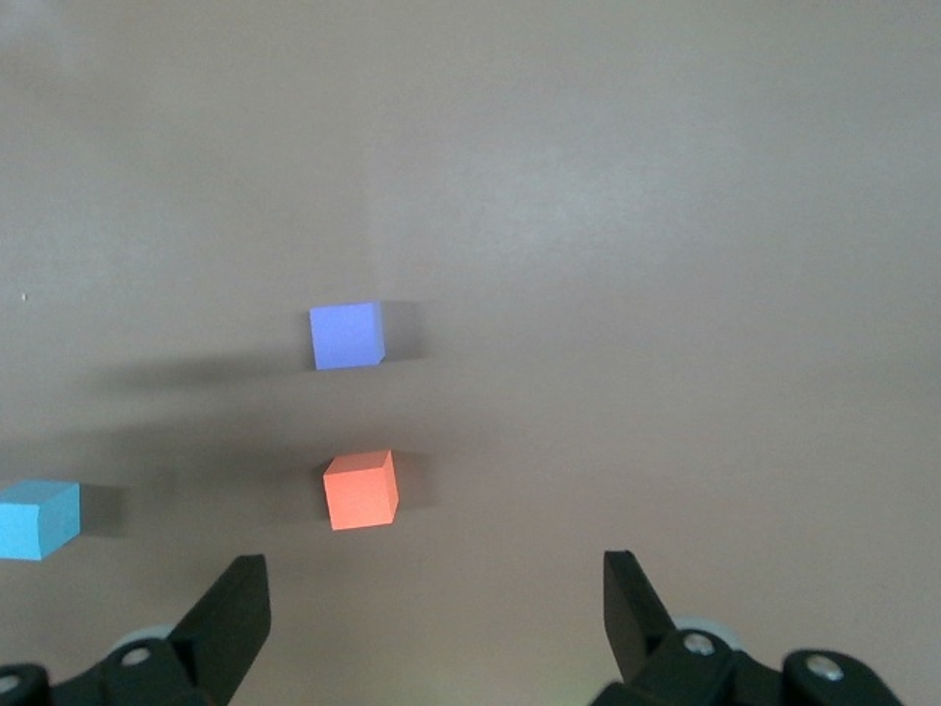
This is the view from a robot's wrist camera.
If paper is unrolled rightward across the image from beyond both, which of the blue block at (40,511) or the orange block at (360,489) vanishes under it first?

the blue block

After a left-right flip of the picture, where would the blue block at (40,511) sit relative to the orange block at (360,489): left or right?

right

